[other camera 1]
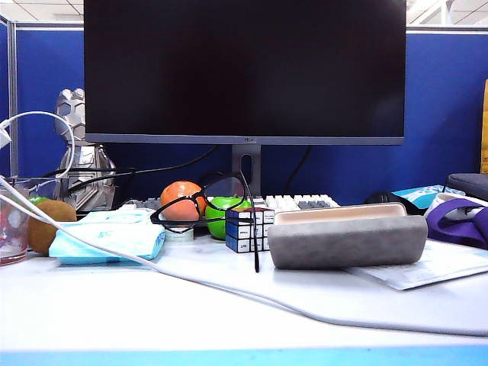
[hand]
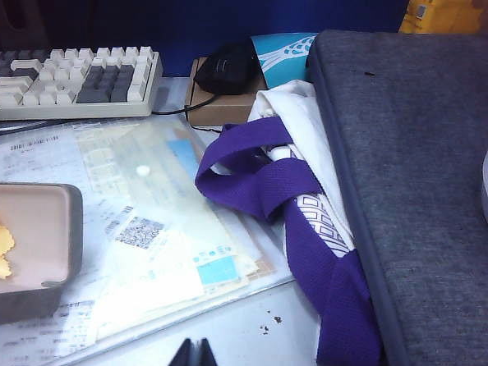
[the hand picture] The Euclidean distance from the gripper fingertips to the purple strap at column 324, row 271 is 16 cm.
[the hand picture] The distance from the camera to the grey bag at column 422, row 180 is 25 cm.
